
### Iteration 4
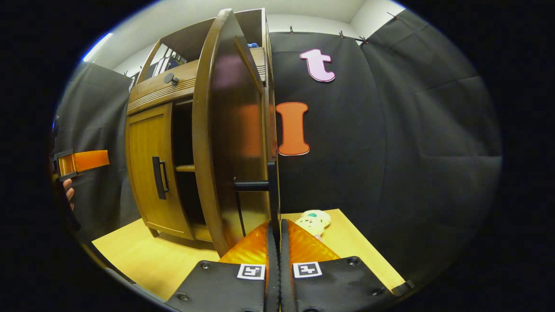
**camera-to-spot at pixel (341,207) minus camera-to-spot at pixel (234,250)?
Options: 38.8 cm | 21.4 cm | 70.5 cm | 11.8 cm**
70.5 cm


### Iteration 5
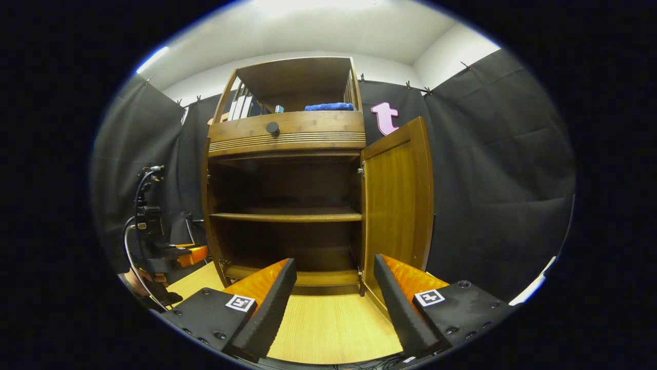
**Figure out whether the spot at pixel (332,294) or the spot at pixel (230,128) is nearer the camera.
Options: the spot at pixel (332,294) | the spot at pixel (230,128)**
the spot at pixel (230,128)

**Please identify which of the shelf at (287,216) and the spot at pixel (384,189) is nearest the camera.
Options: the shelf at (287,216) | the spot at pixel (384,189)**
the spot at pixel (384,189)

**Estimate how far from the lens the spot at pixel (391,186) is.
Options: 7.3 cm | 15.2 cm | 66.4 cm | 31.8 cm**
31.8 cm

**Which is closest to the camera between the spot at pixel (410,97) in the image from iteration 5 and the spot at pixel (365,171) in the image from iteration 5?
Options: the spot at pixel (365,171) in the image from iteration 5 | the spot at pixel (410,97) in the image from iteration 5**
the spot at pixel (365,171) in the image from iteration 5

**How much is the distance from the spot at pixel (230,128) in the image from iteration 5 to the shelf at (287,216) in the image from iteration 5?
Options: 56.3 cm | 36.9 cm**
36.9 cm

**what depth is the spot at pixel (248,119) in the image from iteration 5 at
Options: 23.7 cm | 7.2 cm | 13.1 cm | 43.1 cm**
43.1 cm

